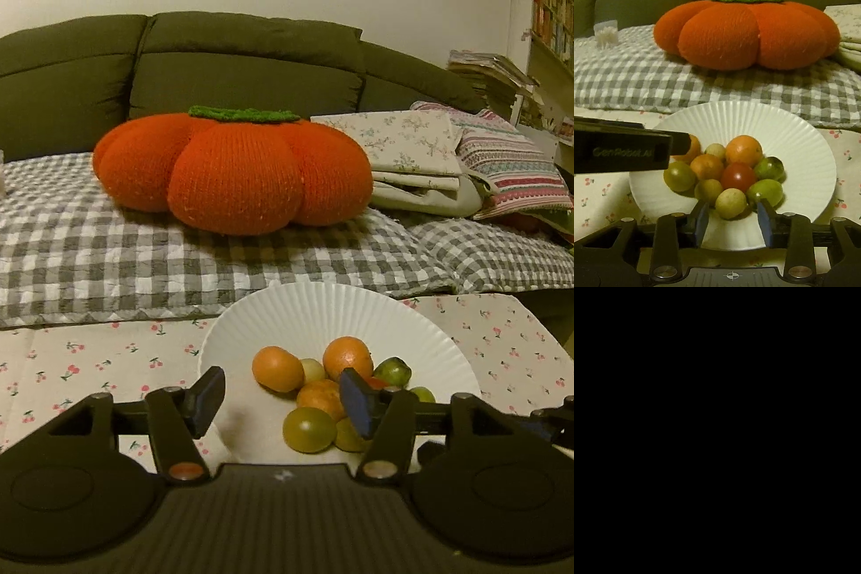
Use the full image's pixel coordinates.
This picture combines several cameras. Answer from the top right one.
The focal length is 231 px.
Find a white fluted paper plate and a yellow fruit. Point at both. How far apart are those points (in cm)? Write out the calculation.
White fluted paper plate: pixel (795, 133), depth: about 26.8 cm
Yellow fruit: pixel (730, 203), depth: about 18.6 cm
Offset across the image: about 9.8 cm
Depth offset = 26.8 - 18.6 = 8.2 cm
Distance = sqrt(offset across the image^2 + depth offset^2) = sqrt(9.8^2 + 8.2^2) = 12.8 cm
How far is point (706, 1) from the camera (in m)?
0.376
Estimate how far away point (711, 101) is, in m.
0.307
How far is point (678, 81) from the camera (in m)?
0.356
